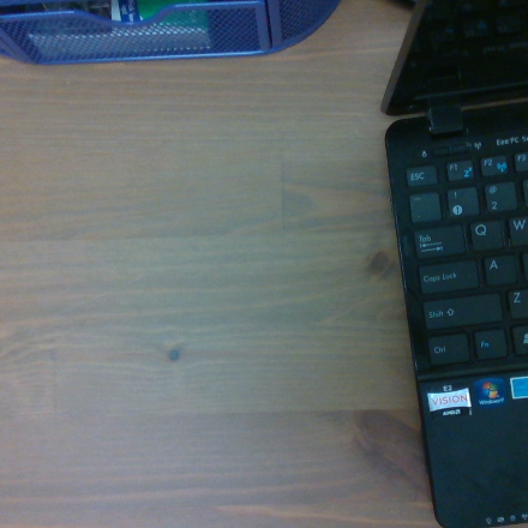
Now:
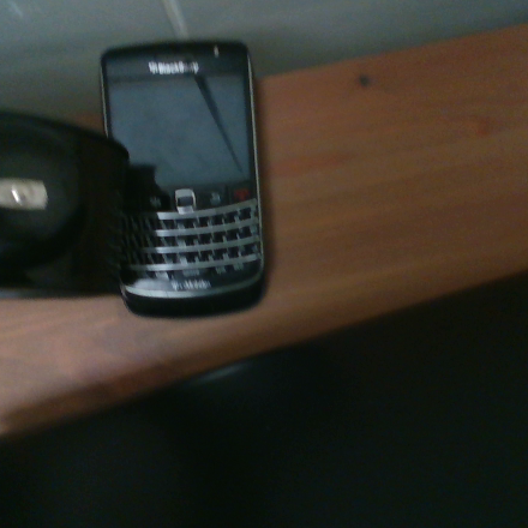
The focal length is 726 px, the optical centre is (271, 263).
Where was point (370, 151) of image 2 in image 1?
out of view
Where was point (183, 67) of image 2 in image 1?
out of view
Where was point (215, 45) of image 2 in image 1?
out of view
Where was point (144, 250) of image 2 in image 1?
out of view
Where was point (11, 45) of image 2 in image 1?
out of view
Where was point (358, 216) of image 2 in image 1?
out of view
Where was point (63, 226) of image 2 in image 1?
out of view
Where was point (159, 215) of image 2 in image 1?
out of view
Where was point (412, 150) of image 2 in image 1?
out of view
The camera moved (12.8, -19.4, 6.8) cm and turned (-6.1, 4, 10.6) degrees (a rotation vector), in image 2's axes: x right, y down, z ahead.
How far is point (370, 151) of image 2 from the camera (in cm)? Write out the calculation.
In image 1: out of view, so can't triangulate
Estimated depth ≈ 30.7 cm
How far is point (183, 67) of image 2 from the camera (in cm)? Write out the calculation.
In image 1: out of view, so can't triangulate
Estimated depth ≈ 28.8 cm
